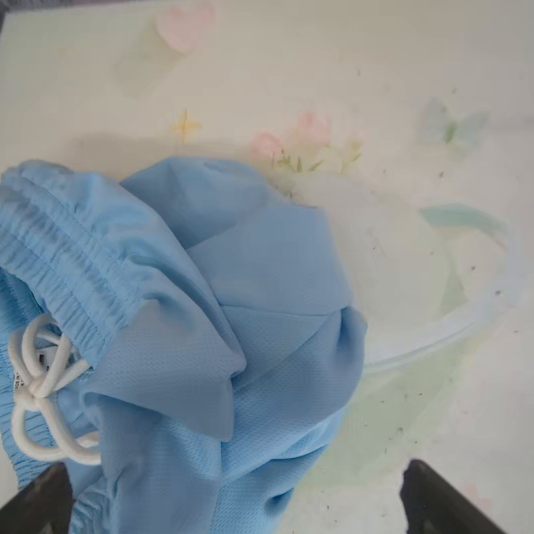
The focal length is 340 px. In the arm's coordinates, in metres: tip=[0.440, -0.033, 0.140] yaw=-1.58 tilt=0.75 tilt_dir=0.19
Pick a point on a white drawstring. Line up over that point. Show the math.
White drawstring: at (44, 382)
Where the gripper would land: (261, 449)
Error right in the picture ≈ -0.110 m
Error up in the picture ≈ 0.029 m
Picture right, in the arm's axes = (cos(yaw), sin(yaw)) = (cos(-1.58), sin(-1.58)) = (-0.009, -1.000)
Picture up, in the arm's axes = (-sin(yaw), cos(yaw)) = (1.000, -0.009)
Move = error right × picture right + error up × picture up = -0.110 × (-0.009, -1.000) + 0.029 × (1.000, -0.009) = (0.030, 0.110) m
Goal = tip + move = (0.440, -0.033) + (0.030, 0.110) = (0.470, 0.077) m
Length of the move = √(0.030² + 0.110²) = 0.114 m
Already lined up (within 0.02 m)? 0.114 ≥ 0.02, so no
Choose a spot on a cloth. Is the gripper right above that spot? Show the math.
Cloth: at (188, 279)
Where the gripper would land: (261, 449)
Error right in the picture ≈ -0.032 m
Error up in the picture ≈ 0.073 m
Picture right, in the arm's axes = (cos(yaw), sin(yaw)) = (cos(-1.58), sin(-1.58)) = (-0.009, -1.000)
Picture up, in the arm's axes = (-sin(yaw), cos(yaw)) = (1.000, -0.009)
Move = error right × picture right + error up × picture up = -0.032 × (-0.009, -1.000) + 0.073 × (1.000, -0.009) = (0.073, 0.031) m
Goal = tip + move = (0.440, -0.033) + (0.073, 0.031) = (0.513, -0.002) m
Length of the move = √(0.073² + 0.031²) = 0.079 m
Lined up (within 0.02 m)? 0.079 ≥ 0.02, so no
